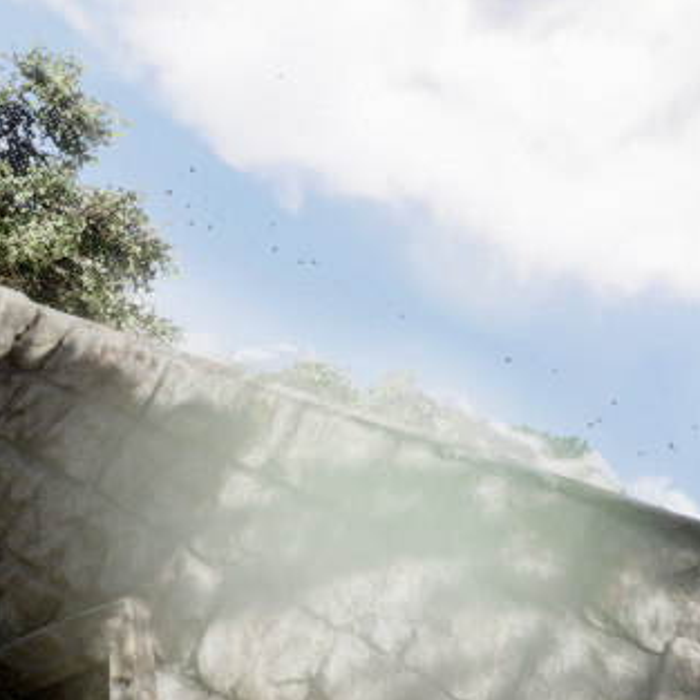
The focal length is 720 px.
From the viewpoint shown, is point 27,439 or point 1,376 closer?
point 27,439

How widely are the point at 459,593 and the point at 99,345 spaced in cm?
284

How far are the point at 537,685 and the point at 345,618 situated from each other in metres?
0.81

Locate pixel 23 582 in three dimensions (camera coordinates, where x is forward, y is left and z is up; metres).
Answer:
(3.75, 1.52, -1.12)

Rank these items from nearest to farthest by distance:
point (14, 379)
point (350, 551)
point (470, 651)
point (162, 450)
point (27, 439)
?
point (470, 651), point (350, 551), point (162, 450), point (27, 439), point (14, 379)

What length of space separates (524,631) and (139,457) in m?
2.21

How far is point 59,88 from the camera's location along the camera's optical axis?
968cm

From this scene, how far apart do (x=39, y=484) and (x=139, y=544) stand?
88 cm

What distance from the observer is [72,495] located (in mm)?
3943

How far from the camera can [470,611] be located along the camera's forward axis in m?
2.64

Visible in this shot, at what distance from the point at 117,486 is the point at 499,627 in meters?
2.14

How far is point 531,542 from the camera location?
2678 mm

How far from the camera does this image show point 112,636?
3284mm

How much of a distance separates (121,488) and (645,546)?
2.56 m

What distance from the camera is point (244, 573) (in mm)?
3196

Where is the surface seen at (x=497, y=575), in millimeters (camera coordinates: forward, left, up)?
(2668, -570, -858)

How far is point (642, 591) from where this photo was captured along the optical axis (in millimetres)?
2392

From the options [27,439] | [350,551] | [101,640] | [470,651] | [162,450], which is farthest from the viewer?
[27,439]

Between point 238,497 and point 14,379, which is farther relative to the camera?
point 14,379

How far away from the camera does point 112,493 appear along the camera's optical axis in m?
3.82

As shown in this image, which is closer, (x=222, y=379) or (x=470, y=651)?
(x=470, y=651)

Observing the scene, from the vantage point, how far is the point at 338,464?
329 centimetres

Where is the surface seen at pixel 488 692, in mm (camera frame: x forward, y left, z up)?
(2458, -493, -1189)
